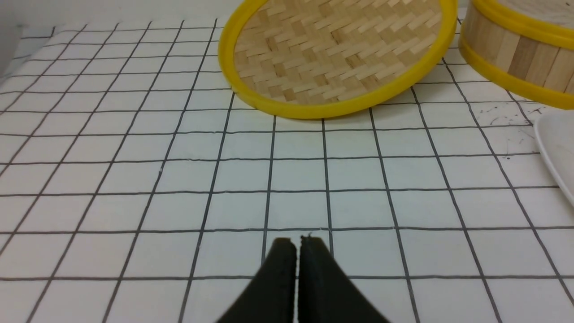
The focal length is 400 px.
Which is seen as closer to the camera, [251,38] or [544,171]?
[544,171]

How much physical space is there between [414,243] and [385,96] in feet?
0.495

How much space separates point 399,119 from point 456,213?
0.402 ft

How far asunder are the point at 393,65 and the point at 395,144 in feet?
0.296

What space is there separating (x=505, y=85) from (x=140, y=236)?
1.235 feet

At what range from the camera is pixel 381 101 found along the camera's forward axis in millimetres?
378

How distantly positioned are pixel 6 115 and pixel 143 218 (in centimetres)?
23.5

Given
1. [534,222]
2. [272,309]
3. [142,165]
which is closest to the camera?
[272,309]

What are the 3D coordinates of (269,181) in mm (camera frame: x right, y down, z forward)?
(-16, 12, 336)

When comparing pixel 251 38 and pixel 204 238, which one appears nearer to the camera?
pixel 204 238

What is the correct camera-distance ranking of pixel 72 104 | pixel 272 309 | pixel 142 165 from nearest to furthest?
pixel 272 309
pixel 142 165
pixel 72 104

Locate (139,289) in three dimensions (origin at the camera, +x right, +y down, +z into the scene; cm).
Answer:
(-9.8, 8.0, 26.6)

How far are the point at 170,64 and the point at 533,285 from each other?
42.9 centimetres

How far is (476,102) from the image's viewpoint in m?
0.406

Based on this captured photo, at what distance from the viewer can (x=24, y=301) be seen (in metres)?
0.262

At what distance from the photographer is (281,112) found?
397 millimetres

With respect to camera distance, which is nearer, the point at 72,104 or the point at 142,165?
the point at 142,165

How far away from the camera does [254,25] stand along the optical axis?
50.1cm

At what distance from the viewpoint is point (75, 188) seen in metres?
0.338

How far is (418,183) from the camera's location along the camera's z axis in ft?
1.073

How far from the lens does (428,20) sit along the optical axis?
42.1 cm

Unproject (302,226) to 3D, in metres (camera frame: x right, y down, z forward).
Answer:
(0.010, 0.045, 0.299)

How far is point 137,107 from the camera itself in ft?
1.399
